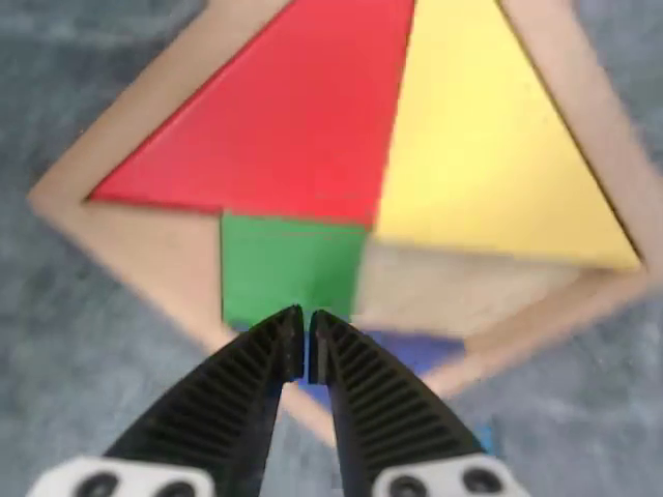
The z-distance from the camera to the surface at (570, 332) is 150 mm.
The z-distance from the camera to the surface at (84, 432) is 180 mm.
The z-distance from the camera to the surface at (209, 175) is 124 mm.
